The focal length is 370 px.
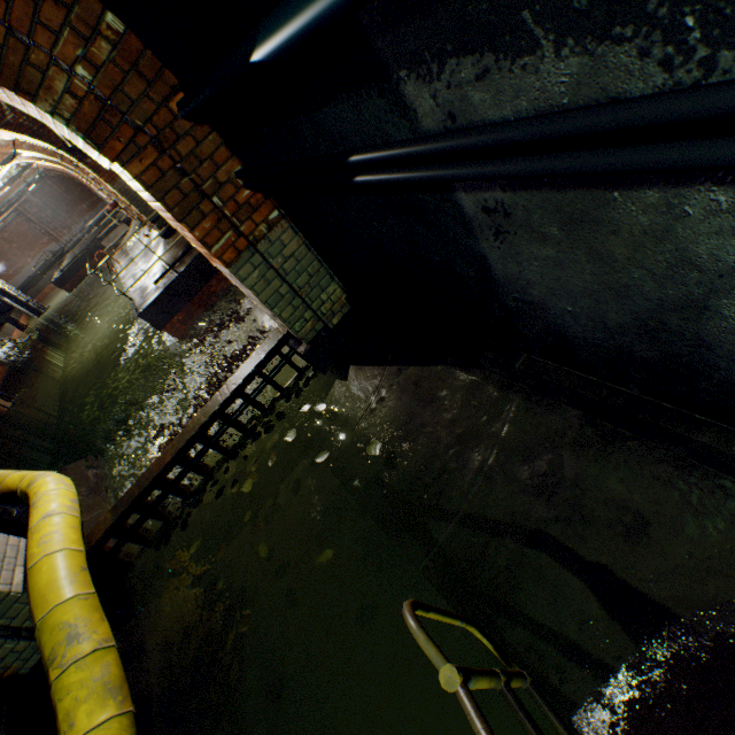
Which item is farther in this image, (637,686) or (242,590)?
(242,590)

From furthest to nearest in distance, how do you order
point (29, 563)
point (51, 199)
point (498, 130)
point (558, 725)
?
point (51, 199) → point (29, 563) → point (558, 725) → point (498, 130)

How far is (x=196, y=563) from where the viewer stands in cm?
372

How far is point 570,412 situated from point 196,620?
3.43 m

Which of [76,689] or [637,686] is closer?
[637,686]

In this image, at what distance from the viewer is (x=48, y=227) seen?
27.9m

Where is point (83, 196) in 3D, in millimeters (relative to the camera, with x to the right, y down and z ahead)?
(-21995, -13197, 28438)

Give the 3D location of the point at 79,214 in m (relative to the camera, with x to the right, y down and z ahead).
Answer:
(-22.44, -11.96, 28.67)

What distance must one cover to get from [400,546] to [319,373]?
207cm

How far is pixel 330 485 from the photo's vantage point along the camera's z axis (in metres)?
3.40

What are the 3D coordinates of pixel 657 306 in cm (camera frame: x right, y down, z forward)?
(103, -22, 130)

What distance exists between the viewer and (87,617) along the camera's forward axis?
9.43 ft

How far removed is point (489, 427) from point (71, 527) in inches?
156

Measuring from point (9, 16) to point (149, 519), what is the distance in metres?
4.40

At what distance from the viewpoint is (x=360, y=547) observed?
2.90m

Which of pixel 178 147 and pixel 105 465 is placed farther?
pixel 105 465

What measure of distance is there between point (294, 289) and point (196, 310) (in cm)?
813

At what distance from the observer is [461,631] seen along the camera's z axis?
88.4 inches

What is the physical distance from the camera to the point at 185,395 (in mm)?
17156

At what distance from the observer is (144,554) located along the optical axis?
13.0 feet

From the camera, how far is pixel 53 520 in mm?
3498

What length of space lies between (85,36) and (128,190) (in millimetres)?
10005

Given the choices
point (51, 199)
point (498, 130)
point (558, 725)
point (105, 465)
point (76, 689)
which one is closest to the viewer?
point (498, 130)
